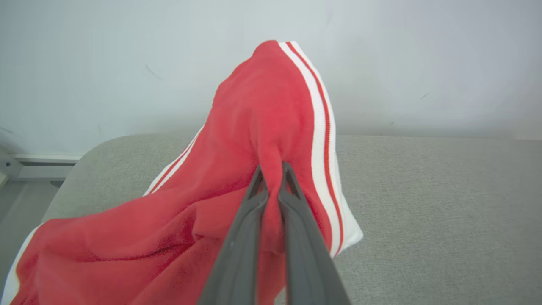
Which one's further back, pixel (419, 291) or pixel (378, 112)?
Answer: pixel (378, 112)
How far does the camera sit from pixel (466, 22)?
Answer: around 29.3 cm
Depth ordering question: pixel (371, 263) in front of pixel (329, 87) relative to the camera? (Y/N)
Answer: Y
Pixel (466, 22) and pixel (329, 87): distance?
Answer: around 22.1 cm
Depth ordering question: pixel (107, 180) in front of pixel (363, 232) relative to the camera? (Y/N)
Answer: N
Kindly provide the distance between pixel (107, 180) and pixel (419, 291).
Answer: around 38.5 cm
